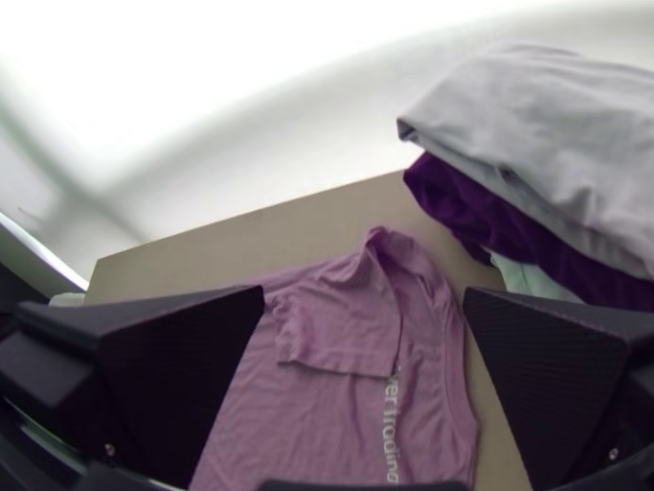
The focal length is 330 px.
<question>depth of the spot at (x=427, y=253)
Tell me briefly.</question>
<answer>Roughly 36.9 cm from the viewpoint.</answer>
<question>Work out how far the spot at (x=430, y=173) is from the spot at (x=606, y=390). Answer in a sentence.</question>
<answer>The distance is about 24.9 cm.</answer>
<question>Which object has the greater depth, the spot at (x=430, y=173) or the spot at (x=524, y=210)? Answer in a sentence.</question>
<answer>It's the spot at (x=430, y=173).</answer>
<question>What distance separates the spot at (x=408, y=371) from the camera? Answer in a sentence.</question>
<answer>That's 30.9 cm.</answer>
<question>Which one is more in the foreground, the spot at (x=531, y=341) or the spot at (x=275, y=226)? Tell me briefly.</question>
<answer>The spot at (x=531, y=341), it seems.</answer>
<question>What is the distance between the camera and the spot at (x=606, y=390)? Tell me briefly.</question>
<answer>Estimated at 3.8 cm.</answer>
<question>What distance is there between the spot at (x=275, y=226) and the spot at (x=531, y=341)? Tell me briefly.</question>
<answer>Straight line: 46.2 cm.</answer>
